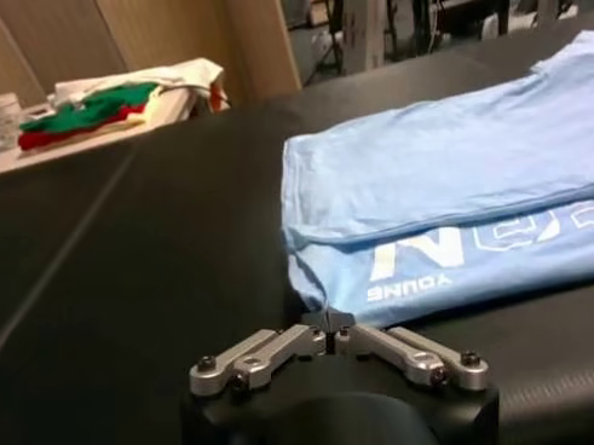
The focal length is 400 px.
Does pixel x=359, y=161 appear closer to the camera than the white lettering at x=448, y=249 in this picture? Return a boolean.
False
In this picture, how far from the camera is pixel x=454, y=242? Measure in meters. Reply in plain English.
From the lens, pixel x=454, y=242 is about 0.262 m away.
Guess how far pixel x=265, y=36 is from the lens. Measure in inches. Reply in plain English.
From where the picture was taken, pixel x=265, y=36 is about 61.3 in away.
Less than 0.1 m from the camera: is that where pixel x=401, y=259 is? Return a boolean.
False
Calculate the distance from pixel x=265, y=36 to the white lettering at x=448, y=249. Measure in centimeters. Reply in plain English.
Straight-line distance, pixel x=265, y=36 to the white lettering at x=448, y=249: 151.3 cm.
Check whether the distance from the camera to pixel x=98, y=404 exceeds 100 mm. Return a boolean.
True
